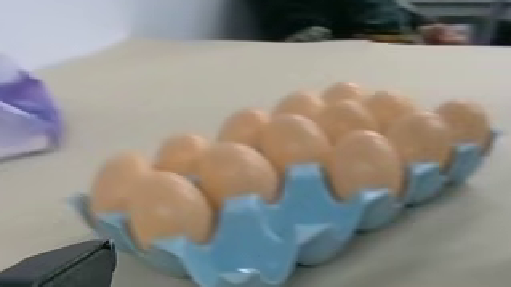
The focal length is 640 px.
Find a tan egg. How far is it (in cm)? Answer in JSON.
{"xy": [168, 207], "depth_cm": 29.1}
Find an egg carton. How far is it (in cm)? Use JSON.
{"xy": [258, 246], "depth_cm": 27.2}
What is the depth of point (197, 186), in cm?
30.1
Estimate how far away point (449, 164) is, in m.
0.364
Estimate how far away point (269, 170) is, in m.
0.308
